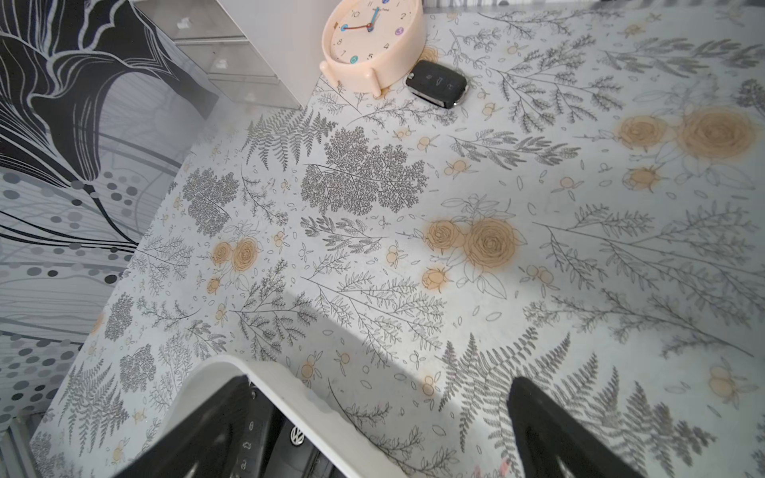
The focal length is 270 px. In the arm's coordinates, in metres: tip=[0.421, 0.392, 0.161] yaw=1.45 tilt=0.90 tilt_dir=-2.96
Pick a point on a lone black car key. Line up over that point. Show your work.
Lone black car key: pixel (437, 83)
Where the gripper would land: (440, 371)
Error right in the picture ≈ 0.021 m
Error up in the picture ≈ 0.255 m
Picture right, in the arm's axes = (cos(yaw), sin(yaw)) = (cos(1.45), sin(1.45)) = (0.121, 0.993)
Picture up, in the arm's axes = (-sin(yaw), cos(yaw)) = (-0.993, 0.121)
Move = error right × picture right + error up × picture up = 0.021 × (0.121, 0.993) + 0.255 × (-0.993, 0.121) = (-0.251, 0.052) m
Goal = tip + move = (0.421, 0.392) + (-0.251, 0.052) = (0.170, 0.444) m
Distance to move = √((-0.251)² + 0.052²) = 0.256 m
Already lined up (within 0.02 m)? 0.256 ≥ 0.02, so no
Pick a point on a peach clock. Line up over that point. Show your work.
Peach clock: pixel (373, 42)
Where the gripper would land: (440, 371)
Error right in the picture ≈ -0.046 m
Error up in the picture ≈ 0.329 m
Picture right, in the arm's axes = (cos(yaw), sin(yaw)) = (cos(1.45), sin(1.45)) = (0.121, 0.993)
Picture up, in the arm's axes = (-sin(yaw), cos(yaw)) = (-0.993, 0.121)
Move = error right × picture right + error up × picture up = -0.046 × (0.121, 0.993) + 0.329 × (-0.993, 0.121) = (-0.332, -0.006) m
Goal = tip + move = (0.421, 0.392) + (-0.332, -0.006) = (0.089, 0.386) m
Distance to move = √((-0.332)² + (-0.006)²) = 0.332 m
Already lined up (within 0.02 m)? 0.332 ≥ 0.02, so no
